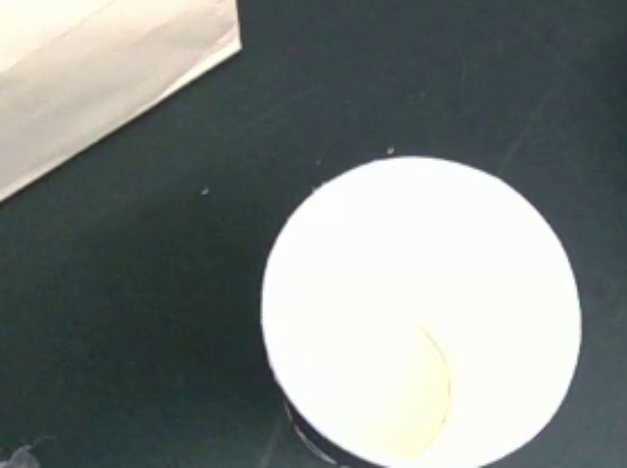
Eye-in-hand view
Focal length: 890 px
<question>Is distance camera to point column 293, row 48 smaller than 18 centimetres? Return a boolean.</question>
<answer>false</answer>
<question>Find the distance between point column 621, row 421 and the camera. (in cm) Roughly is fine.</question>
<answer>34 centimetres</answer>
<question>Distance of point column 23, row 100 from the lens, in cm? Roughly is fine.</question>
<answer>31 centimetres</answer>
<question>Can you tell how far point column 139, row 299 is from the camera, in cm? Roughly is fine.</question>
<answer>35 centimetres</answer>
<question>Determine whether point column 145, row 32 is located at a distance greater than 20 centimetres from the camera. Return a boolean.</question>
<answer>true</answer>
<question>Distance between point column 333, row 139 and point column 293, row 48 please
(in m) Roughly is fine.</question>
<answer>0.05 metres</answer>
